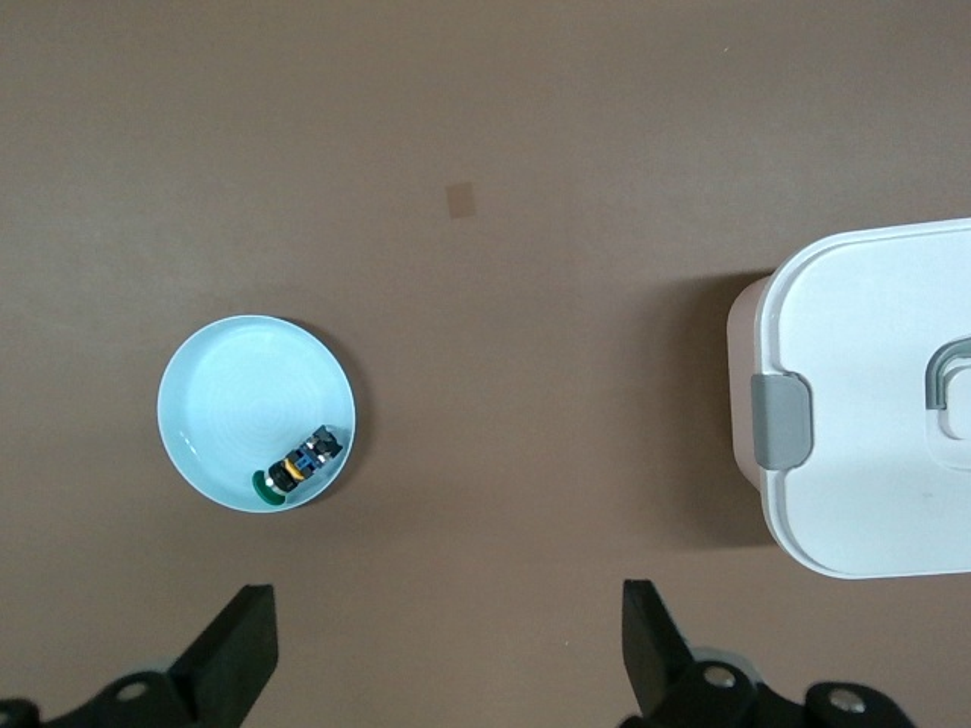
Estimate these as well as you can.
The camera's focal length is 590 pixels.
> how much to nudge the hand left or right for the light blue plate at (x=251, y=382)
Answer in centimeters. Positive means left.
+21.5
> Lateral offset, tool tip to the white container at (x=851, y=342)? Answer in centimeters. Count left as positive.
-24.6
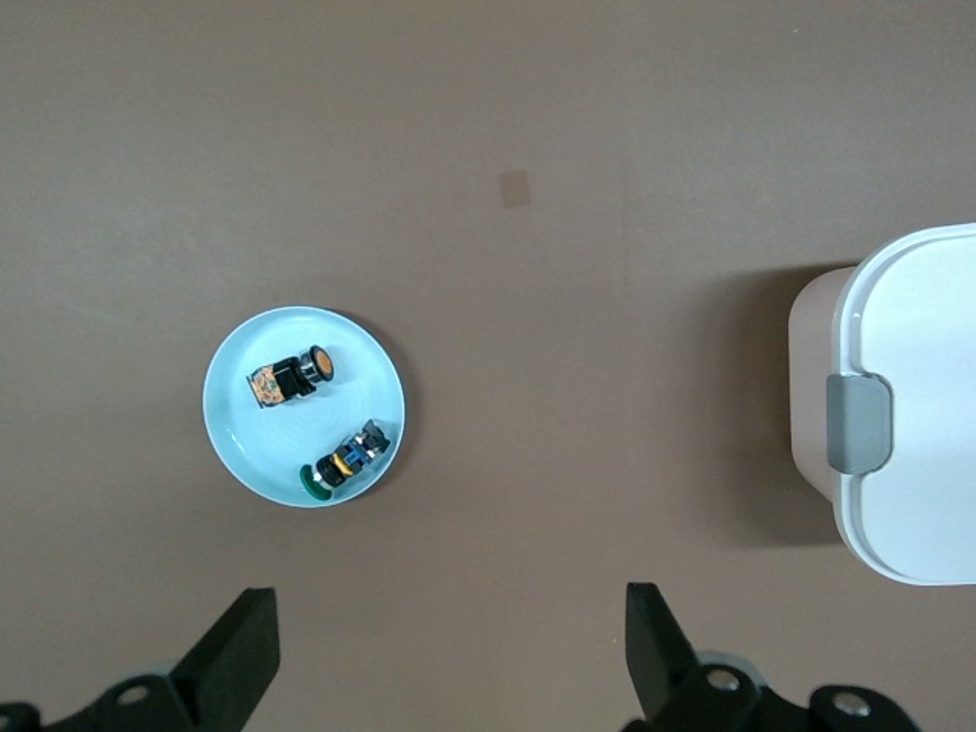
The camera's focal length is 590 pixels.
> how much to nudge the hand left or right for the light blue plate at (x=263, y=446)
Answer in centimeters. Count left as positive.
+20.6
> Lateral offset, tool tip to the white container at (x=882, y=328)? Answer in centimeters. Positive means left.
-25.4
